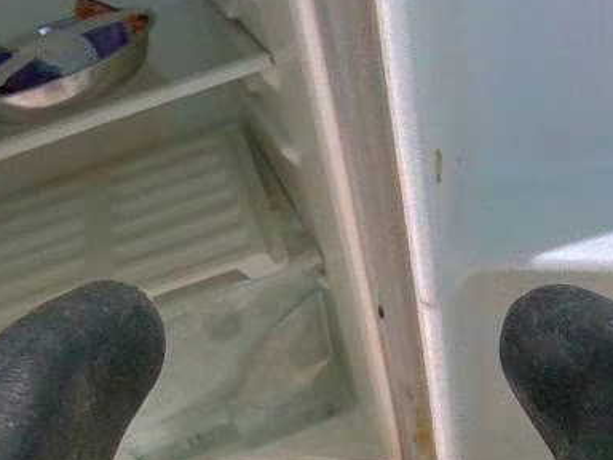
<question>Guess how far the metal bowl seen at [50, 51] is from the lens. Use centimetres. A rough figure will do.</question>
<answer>Looks like 49 cm.</answer>
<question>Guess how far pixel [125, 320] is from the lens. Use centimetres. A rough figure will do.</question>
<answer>Looks like 9 cm.</answer>
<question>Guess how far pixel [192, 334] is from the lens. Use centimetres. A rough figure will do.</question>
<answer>Looks like 59 cm.</answer>
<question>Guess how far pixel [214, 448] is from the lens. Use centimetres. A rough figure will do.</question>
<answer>Looks like 69 cm.</answer>
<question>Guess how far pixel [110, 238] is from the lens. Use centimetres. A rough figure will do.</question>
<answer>Looks like 62 cm.</answer>
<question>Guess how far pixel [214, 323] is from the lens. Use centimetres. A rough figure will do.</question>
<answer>Looks like 59 cm.</answer>
